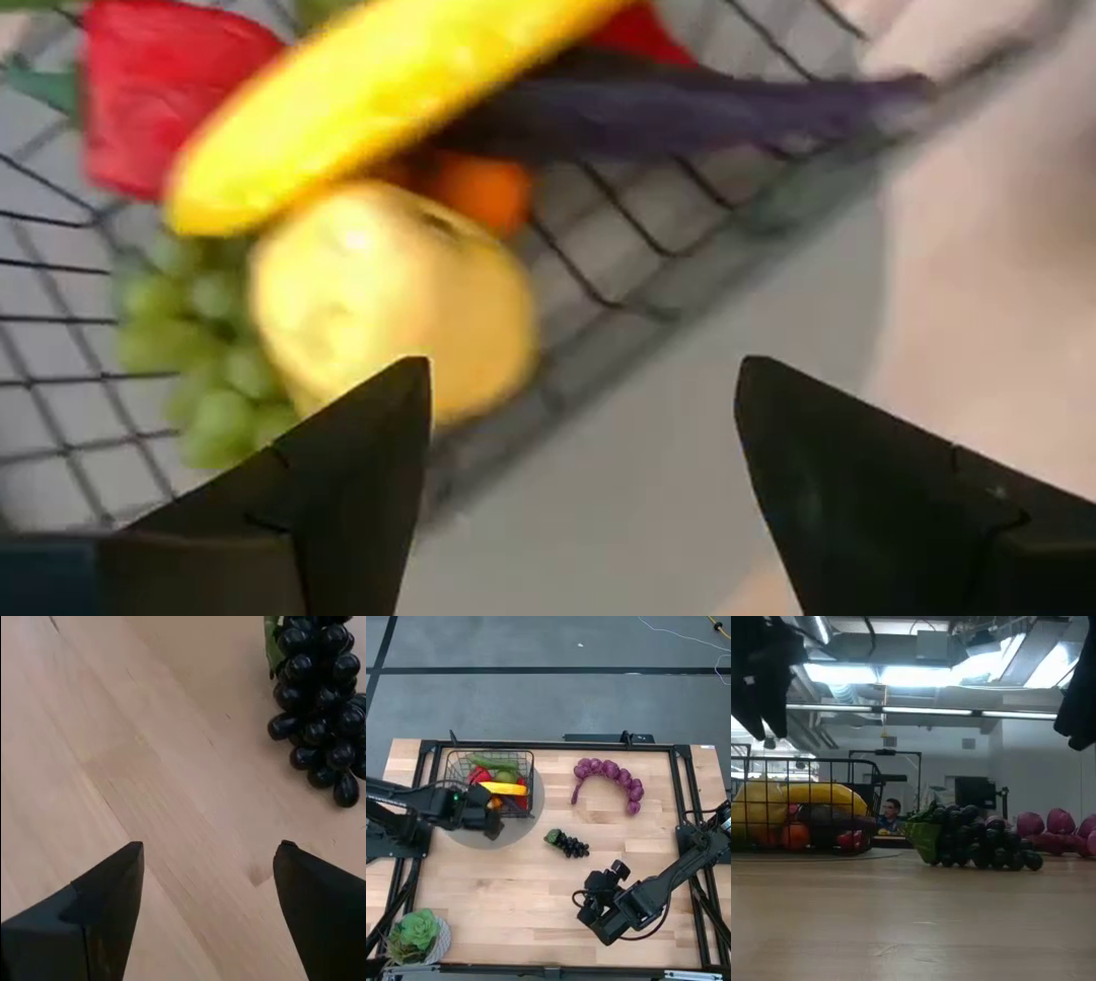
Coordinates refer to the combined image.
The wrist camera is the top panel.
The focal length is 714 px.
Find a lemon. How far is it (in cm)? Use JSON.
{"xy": [388, 294], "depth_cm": 15.6}
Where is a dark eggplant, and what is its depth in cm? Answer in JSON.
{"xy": [683, 108], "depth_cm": 20.7}
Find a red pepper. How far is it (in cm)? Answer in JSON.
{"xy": [152, 72], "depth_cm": 20.0}
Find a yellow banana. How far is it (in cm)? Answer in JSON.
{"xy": [428, 41], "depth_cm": 17.4}
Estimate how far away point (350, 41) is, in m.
0.18
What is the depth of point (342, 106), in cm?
17.4
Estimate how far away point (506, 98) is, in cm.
20.7
